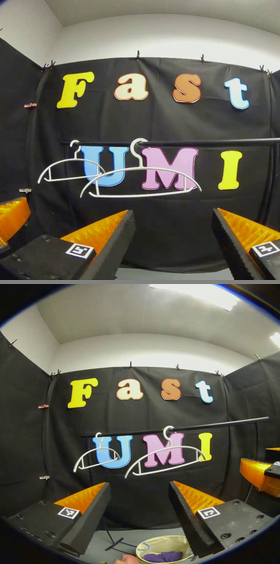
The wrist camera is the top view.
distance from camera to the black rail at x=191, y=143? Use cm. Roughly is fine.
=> 36
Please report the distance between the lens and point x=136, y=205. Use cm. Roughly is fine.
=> 90
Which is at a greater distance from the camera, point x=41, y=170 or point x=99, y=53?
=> point x=99, y=53
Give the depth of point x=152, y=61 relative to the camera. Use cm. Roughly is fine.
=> 105
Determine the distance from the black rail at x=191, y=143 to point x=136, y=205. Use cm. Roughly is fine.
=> 70
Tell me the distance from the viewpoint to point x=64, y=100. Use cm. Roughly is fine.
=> 106
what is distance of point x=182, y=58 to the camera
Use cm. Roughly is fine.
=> 107
